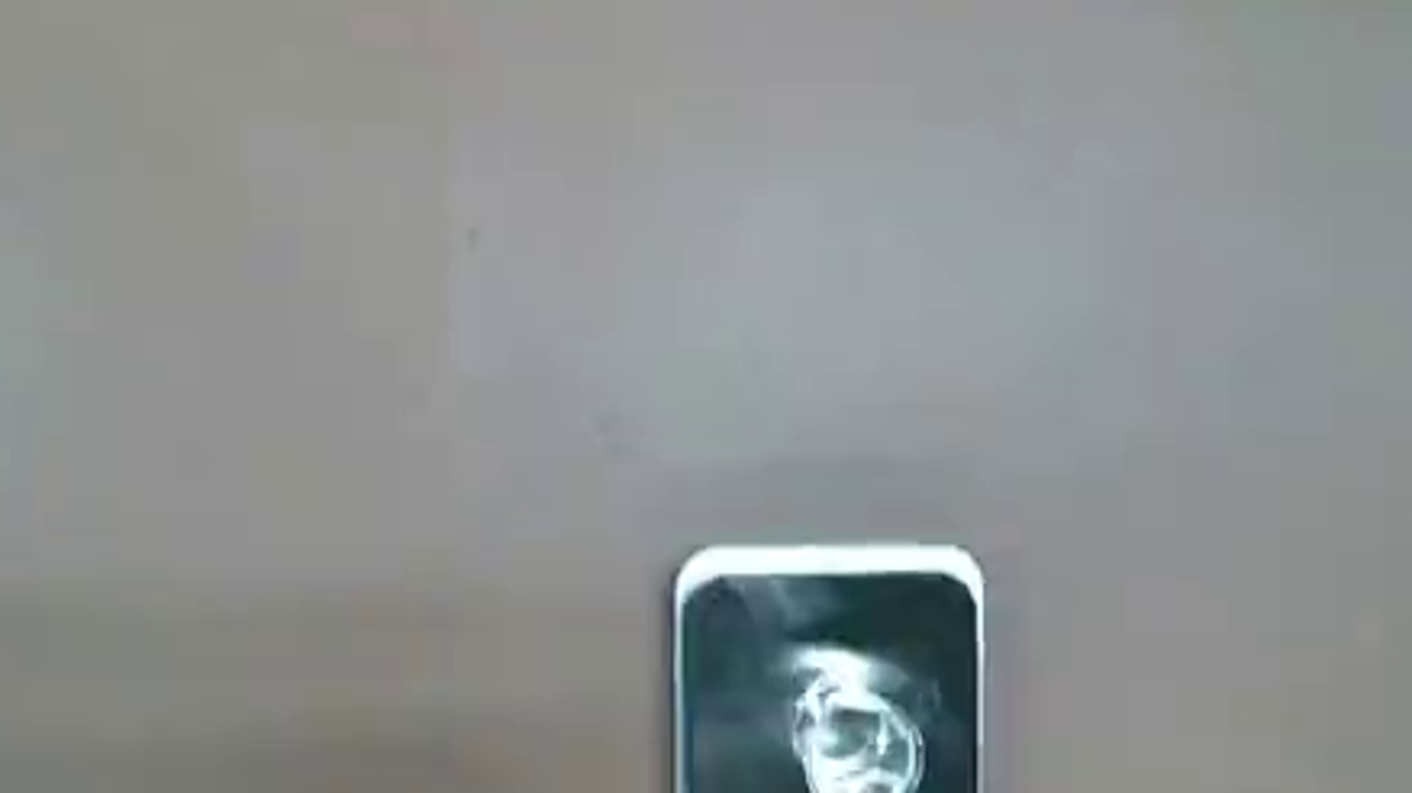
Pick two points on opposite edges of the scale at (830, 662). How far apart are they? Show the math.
Actual span ≈ 14.6 cm
Edge pixels: (675, 759), (981, 759)
Span in pixels = 981 - 675 = 306 px
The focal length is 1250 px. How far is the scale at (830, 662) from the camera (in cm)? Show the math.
Depth = focal length · actual span / span in pixels = 1250 · 14.6 / 306 = 59.6 cm
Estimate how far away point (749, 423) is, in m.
0.605
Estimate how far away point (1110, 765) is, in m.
0.616
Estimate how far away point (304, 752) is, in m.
0.596
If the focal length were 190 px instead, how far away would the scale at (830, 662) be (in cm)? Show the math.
Depth = focal length · actual span / span in pixels = 190 · 14.6 / 306 = 9.1 cm
